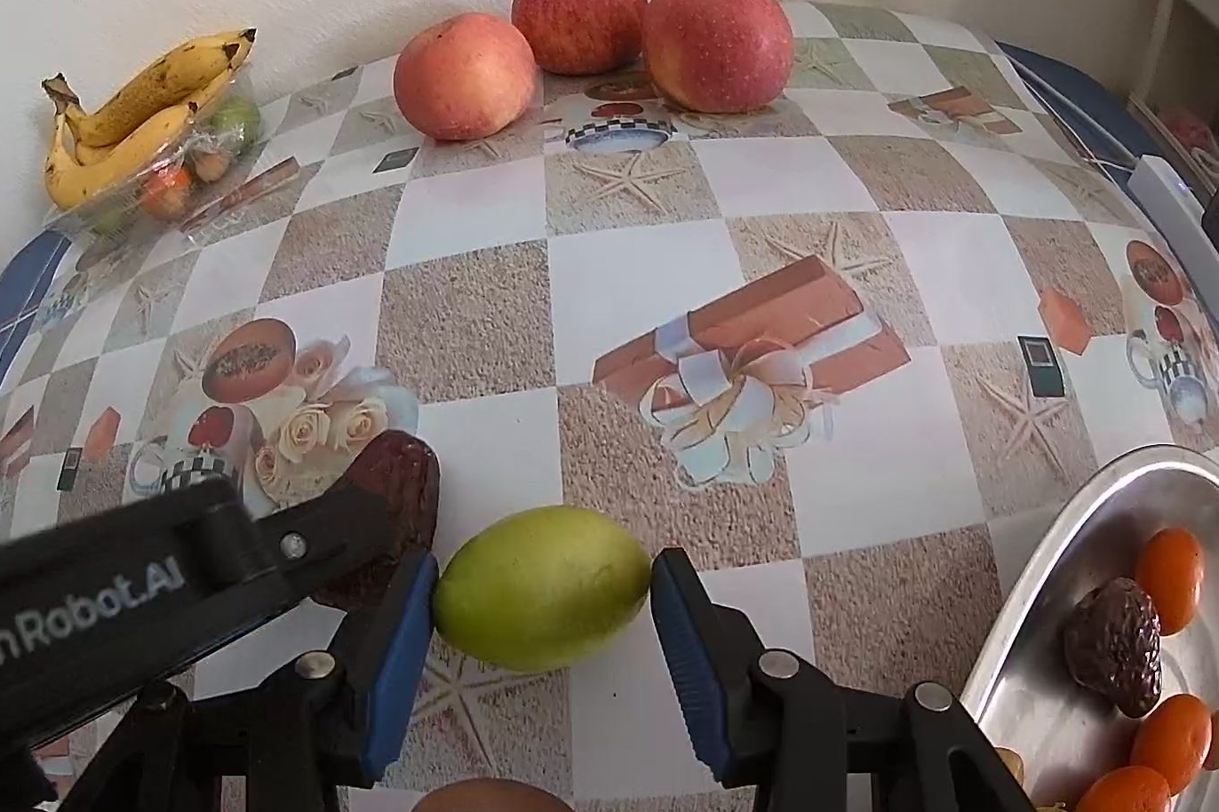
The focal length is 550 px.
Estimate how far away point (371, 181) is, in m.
0.240
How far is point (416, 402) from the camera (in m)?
0.176
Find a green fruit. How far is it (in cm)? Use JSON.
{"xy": [539, 591], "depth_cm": 10.1}
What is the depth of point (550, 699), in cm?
12.8
